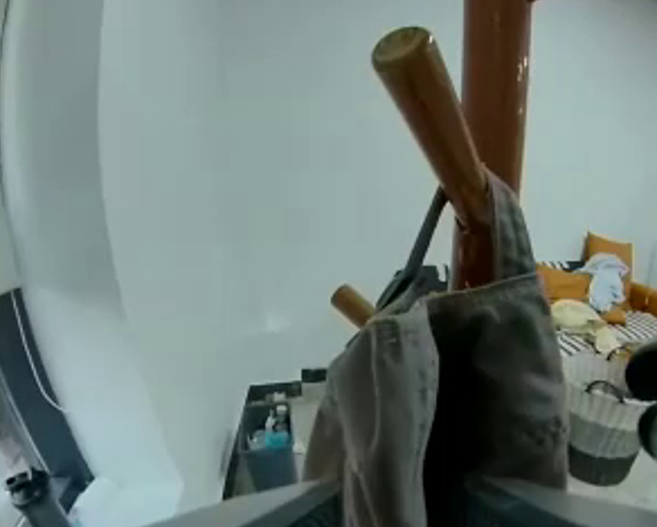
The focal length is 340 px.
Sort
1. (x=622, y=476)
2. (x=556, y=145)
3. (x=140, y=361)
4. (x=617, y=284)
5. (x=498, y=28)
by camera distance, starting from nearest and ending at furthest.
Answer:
(x=498, y=28), (x=140, y=361), (x=622, y=476), (x=617, y=284), (x=556, y=145)

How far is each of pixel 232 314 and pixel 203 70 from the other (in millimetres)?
1075

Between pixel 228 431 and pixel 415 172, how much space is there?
4.868 feet

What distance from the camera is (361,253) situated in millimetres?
1777

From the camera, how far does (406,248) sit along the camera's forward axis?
178.6 cm

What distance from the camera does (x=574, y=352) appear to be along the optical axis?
1.205 m

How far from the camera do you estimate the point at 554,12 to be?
155.9cm

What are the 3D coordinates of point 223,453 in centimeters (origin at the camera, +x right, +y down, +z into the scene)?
(-40.7, 67.8, 113.0)

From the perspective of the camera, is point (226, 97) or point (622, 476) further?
point (226, 97)

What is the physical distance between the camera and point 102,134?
60.0cm

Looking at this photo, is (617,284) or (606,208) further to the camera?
(606,208)

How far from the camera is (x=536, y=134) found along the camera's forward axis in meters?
1.703

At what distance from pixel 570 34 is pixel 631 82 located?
0.557 m

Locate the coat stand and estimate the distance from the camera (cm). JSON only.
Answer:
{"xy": [493, 12], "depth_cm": 12.5}

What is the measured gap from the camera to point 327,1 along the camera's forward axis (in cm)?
153.7

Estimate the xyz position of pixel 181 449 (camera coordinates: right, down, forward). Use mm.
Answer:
(-398, 462, 790)

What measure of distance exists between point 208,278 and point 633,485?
187.2cm

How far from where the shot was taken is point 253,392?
1761 millimetres
